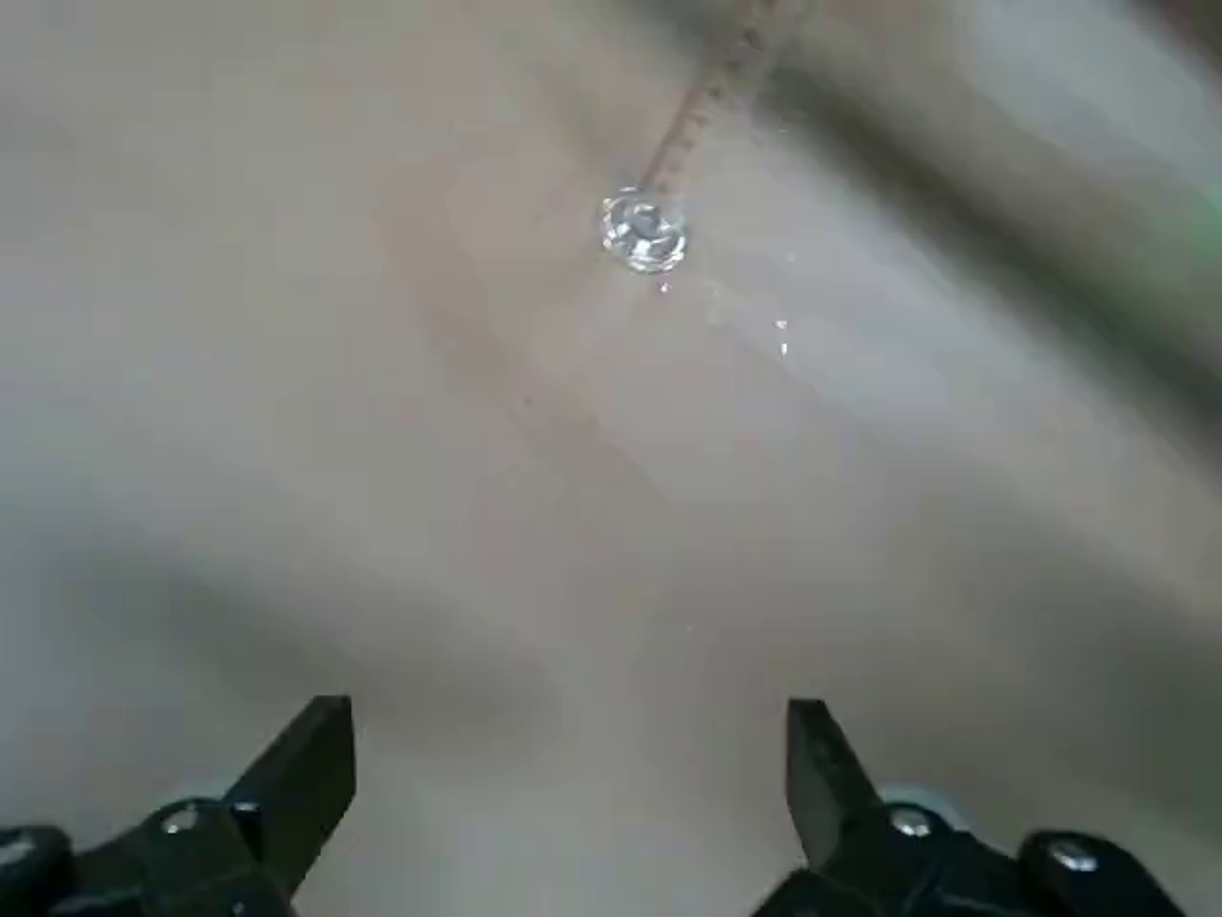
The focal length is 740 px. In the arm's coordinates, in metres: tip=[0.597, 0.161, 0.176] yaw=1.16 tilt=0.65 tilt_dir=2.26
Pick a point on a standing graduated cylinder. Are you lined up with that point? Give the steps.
Standing graduated cylinder: at (644, 230)
Spot straight below the gripper: (462, 764)
Gap right in the image ~ 0.083 m
Gap up in the image ~ 0.313 m
Image right, in the arm's axes = (cos(yaw), sin(yaw)) = (cos(1.16), sin(1.16)) = (0.399, 0.917)
Image up, in the arm's axes = (-sin(yaw), cos(yaw)) = (-0.917, 0.399)
Move = gap right * image right + gap up * image up = 0.083 * (0.399, 0.917) + 0.313 * (-0.917, 0.399) = (-0.254, 0.201) m
Target = tip + move = (0.597, 0.161) + (-0.254, 0.201) = (0.343, 0.362) m
Length of the move = sqrt((-0.254)**2 + 0.201**2) = 0.324 m
Lined up (within 0.02 m)? 0.324 >= 0.02, so no
